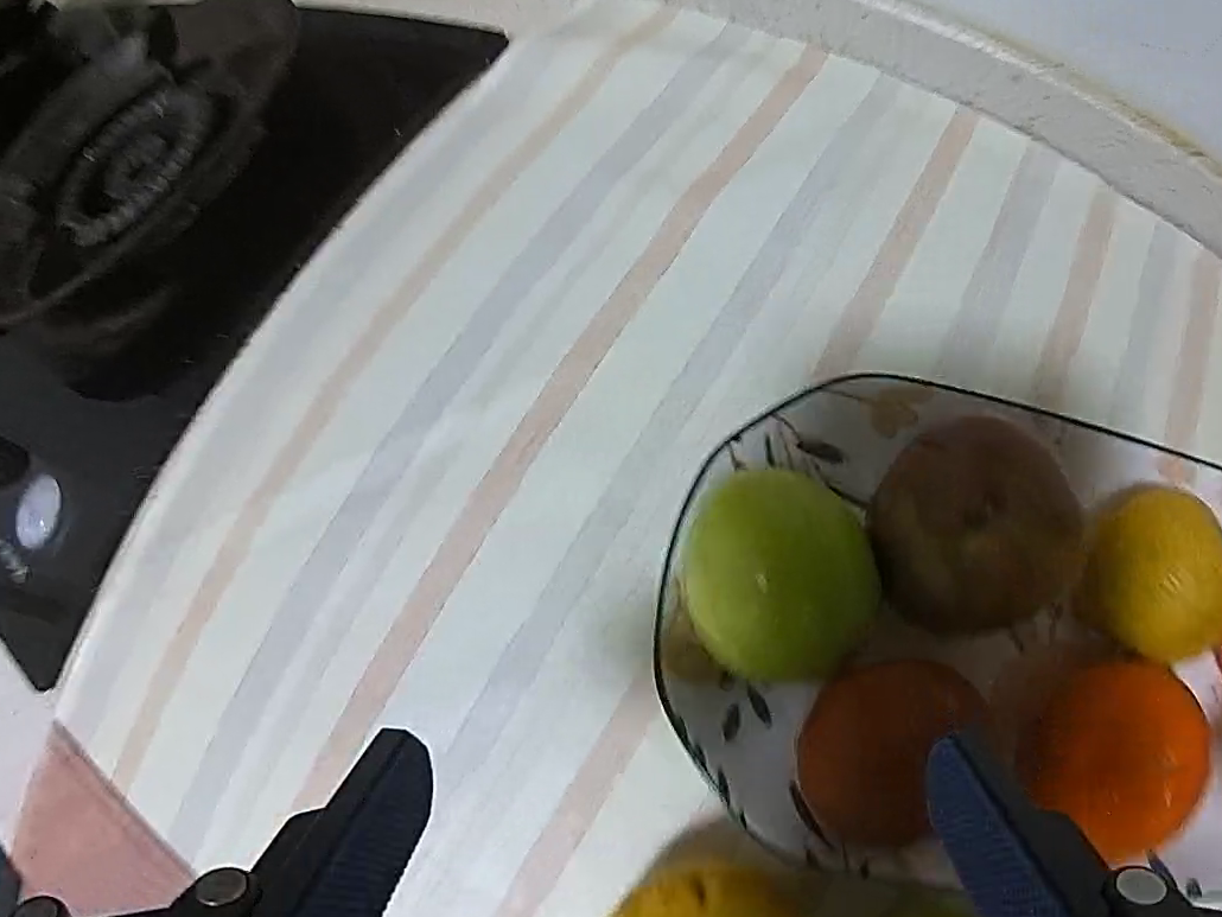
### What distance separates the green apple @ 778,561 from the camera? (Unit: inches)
7.1 in.

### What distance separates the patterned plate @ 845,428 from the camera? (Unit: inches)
9.2 in.

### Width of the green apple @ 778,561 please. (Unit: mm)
51 mm.

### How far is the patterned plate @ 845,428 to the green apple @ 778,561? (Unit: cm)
7.5 cm.

